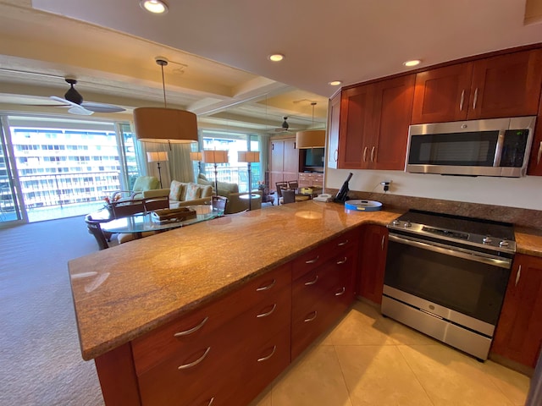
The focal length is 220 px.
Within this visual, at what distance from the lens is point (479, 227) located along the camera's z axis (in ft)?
5.67

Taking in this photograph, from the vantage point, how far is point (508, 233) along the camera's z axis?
5.17 ft

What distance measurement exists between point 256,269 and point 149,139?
210cm

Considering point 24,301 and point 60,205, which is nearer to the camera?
point 24,301

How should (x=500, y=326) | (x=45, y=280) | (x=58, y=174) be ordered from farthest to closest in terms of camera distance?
(x=58, y=174) > (x=45, y=280) > (x=500, y=326)

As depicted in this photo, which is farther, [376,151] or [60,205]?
[60,205]

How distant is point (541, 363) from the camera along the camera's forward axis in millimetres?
941

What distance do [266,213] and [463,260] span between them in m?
1.57

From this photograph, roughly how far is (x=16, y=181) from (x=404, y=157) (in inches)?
287

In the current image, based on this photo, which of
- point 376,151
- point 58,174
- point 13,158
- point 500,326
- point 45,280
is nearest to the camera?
point 500,326

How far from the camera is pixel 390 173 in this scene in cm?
243

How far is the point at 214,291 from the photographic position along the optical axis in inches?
35.9

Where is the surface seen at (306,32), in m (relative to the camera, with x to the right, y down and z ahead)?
(0.21, -1.01, 1.31)

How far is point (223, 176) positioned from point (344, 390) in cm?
771

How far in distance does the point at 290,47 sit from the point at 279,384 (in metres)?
2.25

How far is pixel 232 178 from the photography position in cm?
870

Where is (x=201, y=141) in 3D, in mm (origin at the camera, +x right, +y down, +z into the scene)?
(-2249, -2001, 7207)

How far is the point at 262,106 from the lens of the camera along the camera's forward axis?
469cm

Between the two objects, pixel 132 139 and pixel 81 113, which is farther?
pixel 132 139

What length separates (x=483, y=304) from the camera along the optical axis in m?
1.51

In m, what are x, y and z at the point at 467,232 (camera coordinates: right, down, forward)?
(1.44, 0.21, 1.62)

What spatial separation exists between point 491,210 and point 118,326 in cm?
270

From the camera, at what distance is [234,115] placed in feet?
19.4
